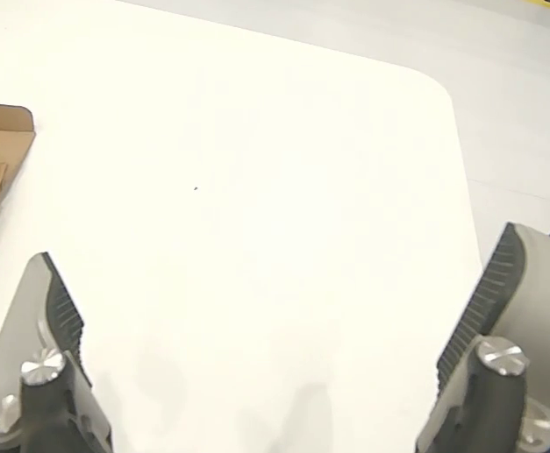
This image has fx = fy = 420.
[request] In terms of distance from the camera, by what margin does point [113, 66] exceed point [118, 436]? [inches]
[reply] The depth of point [113, 66] minus the depth of point [118, 436] comes out to 7.6 inches.
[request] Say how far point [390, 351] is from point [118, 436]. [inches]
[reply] In the real scene, point [390, 351] and point [118, 436] are separated by 6.7 inches, point to point.
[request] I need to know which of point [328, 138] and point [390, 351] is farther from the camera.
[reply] For point [328, 138] versus point [390, 351], the deeper object is point [328, 138].
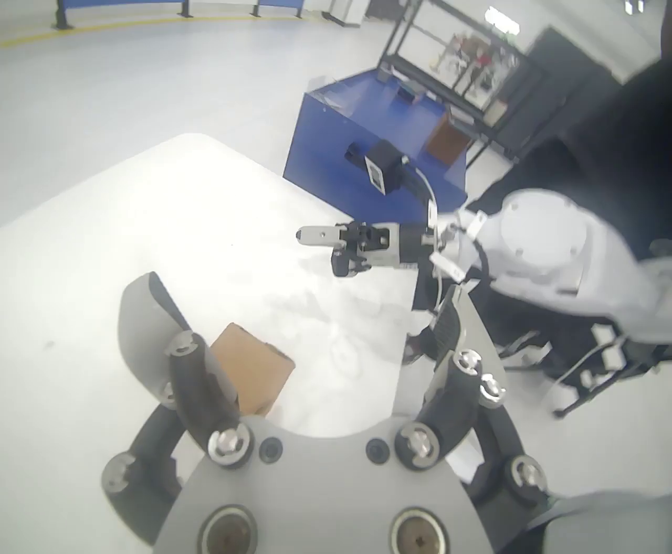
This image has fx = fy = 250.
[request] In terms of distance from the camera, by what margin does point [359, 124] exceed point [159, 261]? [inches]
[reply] The depth of point [359, 124] minus the depth of point [159, 261] comes out to 6.0 inches.
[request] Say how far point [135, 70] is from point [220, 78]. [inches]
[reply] In the real scene, point [135, 70] and point [220, 78] are separated by 25.9 inches, point to point.
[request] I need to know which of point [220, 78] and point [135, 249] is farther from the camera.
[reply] For point [220, 78] versus point [135, 249], the deeper object is point [220, 78].
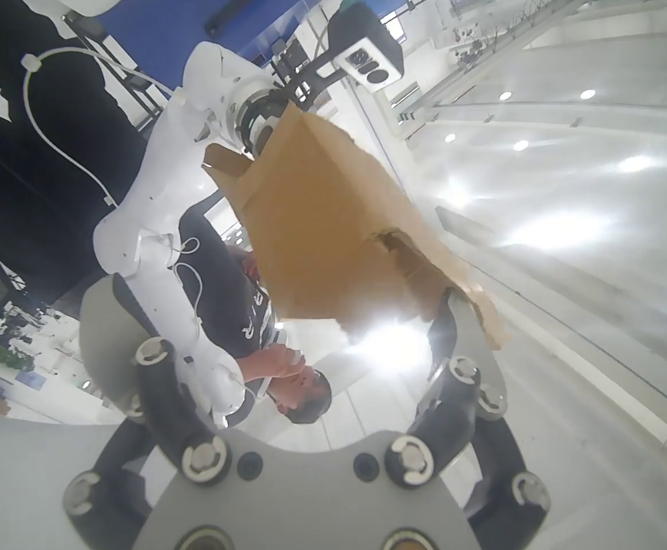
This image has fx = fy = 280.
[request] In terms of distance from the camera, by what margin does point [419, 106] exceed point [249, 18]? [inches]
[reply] The depth of point [419, 106] minus the depth of point [249, 18] comes out to 227.8 inches.
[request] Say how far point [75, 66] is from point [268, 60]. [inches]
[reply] In the real scene, point [75, 66] and point [268, 60] are separated by 22.7 inches, point to point.
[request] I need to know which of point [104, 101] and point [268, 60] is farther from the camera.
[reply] For point [104, 101] versus point [268, 60], the deeper object is point [268, 60].
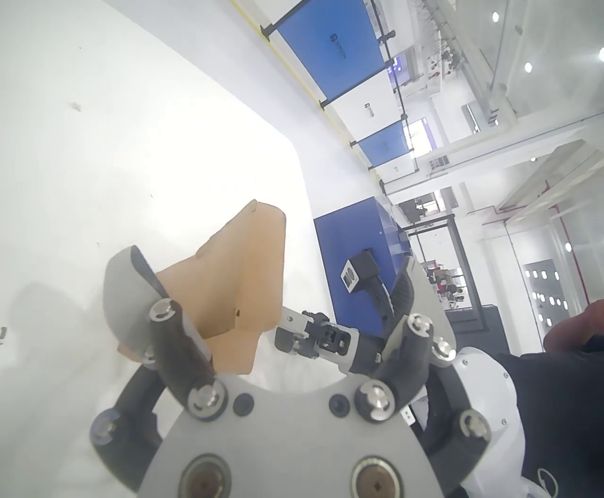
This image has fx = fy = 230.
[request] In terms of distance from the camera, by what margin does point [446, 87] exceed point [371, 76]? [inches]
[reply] The depth of point [446, 87] minus the depth of point [371, 76] comes out to 93.2 inches.
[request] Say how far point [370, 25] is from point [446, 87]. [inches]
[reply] In the real scene, point [370, 25] and point [446, 87] are separated by 181.8 inches, point to point.
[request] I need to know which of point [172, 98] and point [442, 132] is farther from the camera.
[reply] For point [172, 98] versus point [442, 132], the deeper object is point [442, 132].
